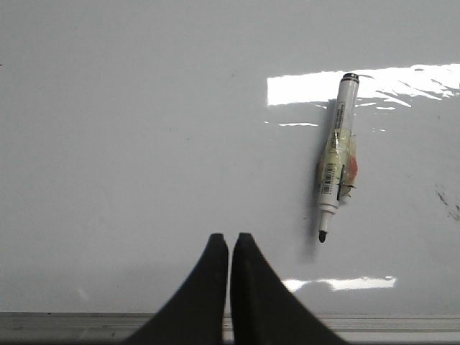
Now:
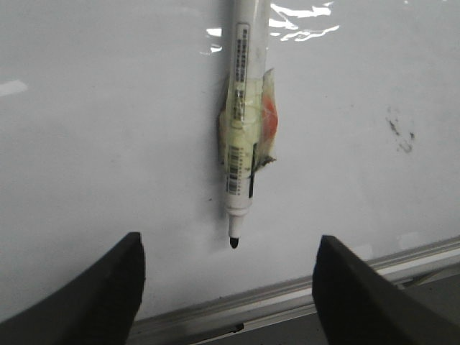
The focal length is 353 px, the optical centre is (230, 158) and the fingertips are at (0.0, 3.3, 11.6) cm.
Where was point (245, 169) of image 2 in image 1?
[336, 177]
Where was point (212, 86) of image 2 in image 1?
[316, 145]
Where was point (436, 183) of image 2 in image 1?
out of view
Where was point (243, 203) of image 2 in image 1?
[332, 201]
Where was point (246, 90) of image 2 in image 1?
[340, 132]
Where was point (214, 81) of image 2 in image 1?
[317, 143]
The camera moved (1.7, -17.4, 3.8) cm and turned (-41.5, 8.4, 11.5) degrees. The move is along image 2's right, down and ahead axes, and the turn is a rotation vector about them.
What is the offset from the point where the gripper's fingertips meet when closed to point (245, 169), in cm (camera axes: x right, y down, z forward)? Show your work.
Same point in image 1: (336, 177)
Lens distortion: small
With the camera's turn undone = (336, 177) rotated by (41.5, -8.4, -11.5) degrees = (273, -140)
Shift in y = -140 - 169 = -309 px
Pixels from centre = -140 - 158 = -298 px
Depth = (focal length × move down - pixels from centre × move ahead) / shift = (353 × (-17.4) - (-298) × 3.8) / (-309) = (-6142.2 - (-1132.4)) / (-309) = -5009.8 / (-309) = 16.2 cm
Right of the camera = (x - centre x) × depth / focal length = (245 - 230) × 16.2 / 353 = 0.7 cm
Down from the camera = (y - centre y) × depth / focal length = (169 - 158) × 16.2 / 353 = 0.5 cm
Offset = (right, down, depth) - fingertips = (0.7, 0.5, 16.2) - (0.0, 3.3, 11.6) = (0.7, -2.8, 4.6) cm
Between the fingers? no
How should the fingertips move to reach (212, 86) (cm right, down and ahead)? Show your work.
Same point in image 1: (316, 145)
Lens distortion: small
With the camera's turn undone = (316, 145) rotated by (41.5, -8.4, -11.5) degrees = (244, -192)
Shift in y = -192 - 86 = -278 px
Pixels from centre = -192 - 158 = -350 px
Depth = (focal length × move down - pixels from centre × move ahead) / shift = (353 × (-17.4) - (-350) × 3.8) / (-278) = (-6142.2 - (-1330)) / (-278) = -4812.2 / (-278) = 17.3 cm
Right of the camera = (x - centre x) × depth / focal length = (212 - 230) × 17.3 / 353 = -0.9 cm
Down from the camera = (y - centre y) × depth / focal length = (86 - 158) × 17.3 / 353 = -3.5 cm
Offset = (right, down, depth) - fingertips = (-0.9, -3.5, 17.3) - (0.0, 3.3, 11.6) = (-0.9, -6.8, 5.7) cm
Between the fingers? no
